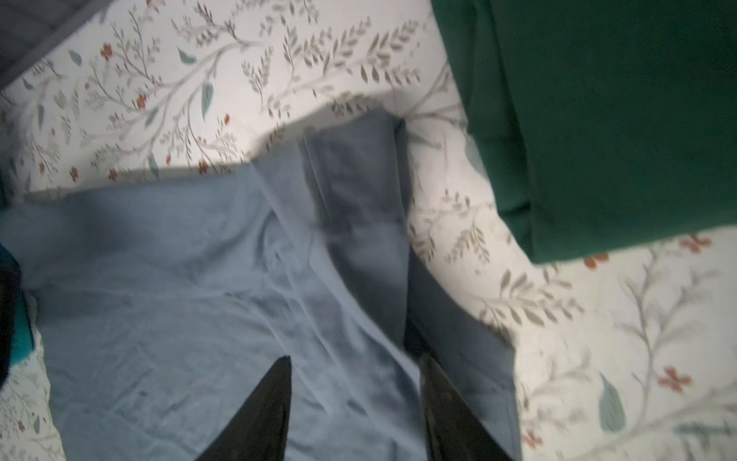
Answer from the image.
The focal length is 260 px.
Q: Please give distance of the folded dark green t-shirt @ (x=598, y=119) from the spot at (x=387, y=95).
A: around 4.8 inches
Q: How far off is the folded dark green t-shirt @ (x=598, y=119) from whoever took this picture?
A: around 4.7 inches
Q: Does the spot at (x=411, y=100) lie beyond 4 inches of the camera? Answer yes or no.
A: yes
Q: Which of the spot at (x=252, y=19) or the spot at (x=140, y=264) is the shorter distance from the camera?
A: the spot at (x=252, y=19)
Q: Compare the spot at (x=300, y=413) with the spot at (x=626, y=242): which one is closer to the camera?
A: the spot at (x=626, y=242)
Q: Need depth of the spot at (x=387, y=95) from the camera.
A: around 7.6 inches
